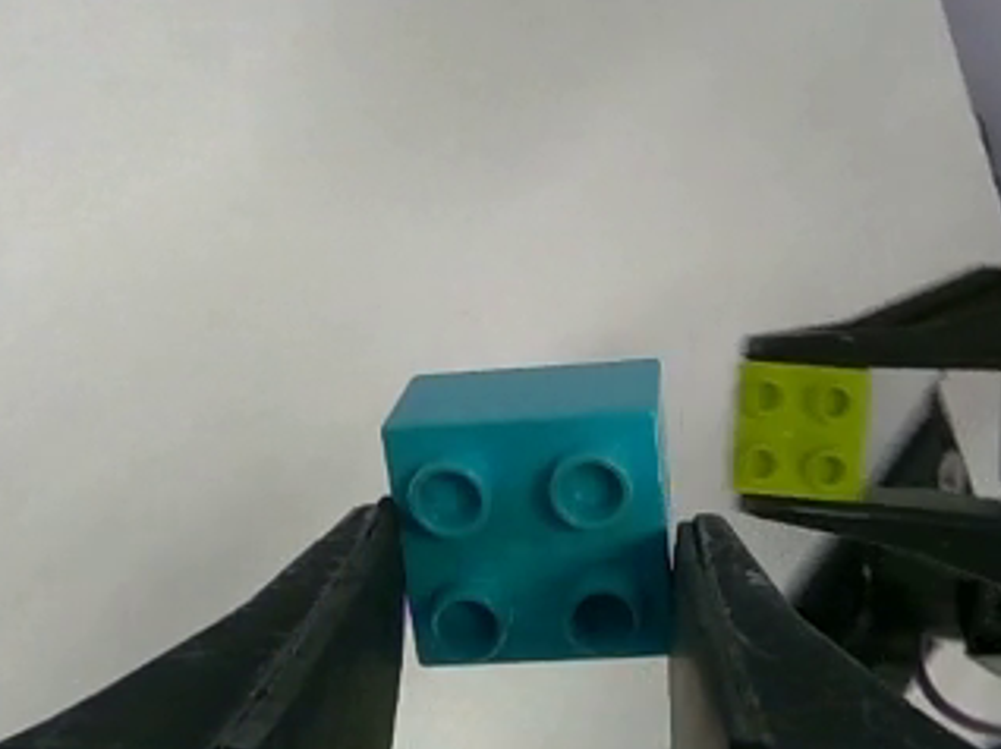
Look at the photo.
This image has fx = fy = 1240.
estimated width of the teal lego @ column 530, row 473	30 mm.
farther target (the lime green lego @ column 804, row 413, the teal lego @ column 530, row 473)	The lime green lego.
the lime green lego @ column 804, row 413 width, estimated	30 mm.
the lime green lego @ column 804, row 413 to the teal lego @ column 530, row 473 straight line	160 mm.
